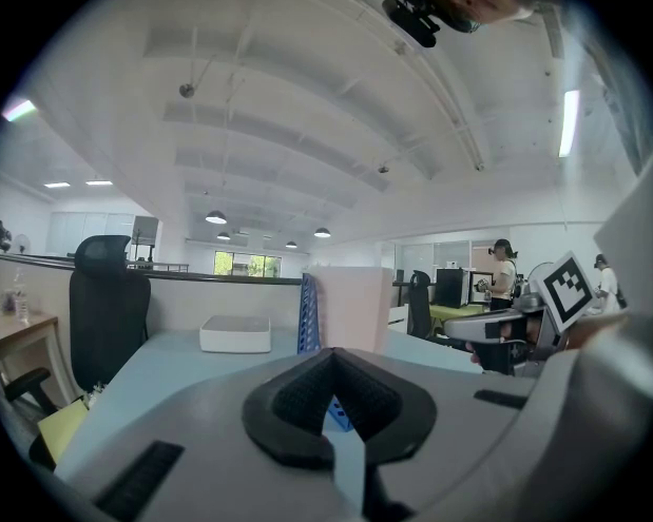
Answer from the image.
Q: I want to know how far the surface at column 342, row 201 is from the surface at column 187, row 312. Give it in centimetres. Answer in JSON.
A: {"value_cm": 497.8}
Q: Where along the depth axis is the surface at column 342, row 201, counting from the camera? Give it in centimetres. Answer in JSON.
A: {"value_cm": 492.3}
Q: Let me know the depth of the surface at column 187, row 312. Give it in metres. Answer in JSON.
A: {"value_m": 0.558}
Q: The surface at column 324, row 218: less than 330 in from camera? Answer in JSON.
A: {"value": true}
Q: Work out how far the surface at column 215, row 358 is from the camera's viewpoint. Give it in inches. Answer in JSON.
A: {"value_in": 16.6}
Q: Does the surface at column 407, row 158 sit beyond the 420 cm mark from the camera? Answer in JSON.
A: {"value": false}
